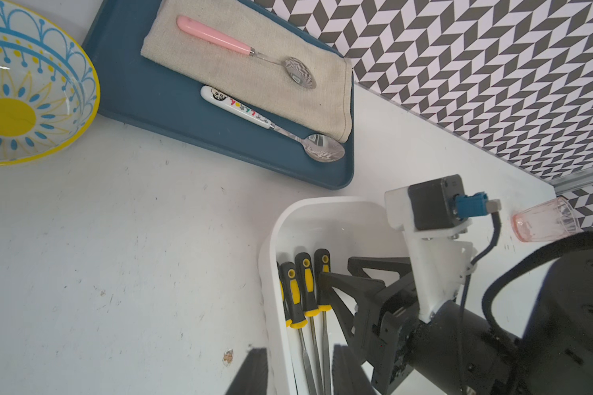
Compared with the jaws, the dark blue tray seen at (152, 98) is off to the left.
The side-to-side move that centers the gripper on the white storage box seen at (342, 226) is 3.1 inches right.
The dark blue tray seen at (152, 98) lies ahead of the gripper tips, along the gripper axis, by 9.7 inches.
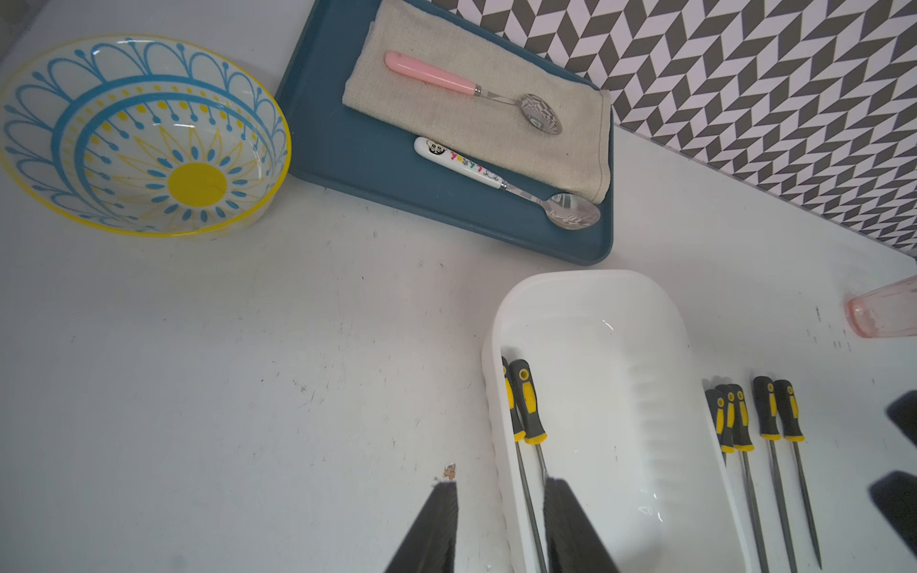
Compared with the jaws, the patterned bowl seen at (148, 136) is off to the left.
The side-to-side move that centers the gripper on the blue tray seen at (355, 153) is 4.3 inches left.
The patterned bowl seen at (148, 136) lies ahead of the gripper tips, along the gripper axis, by 7.5 inches.
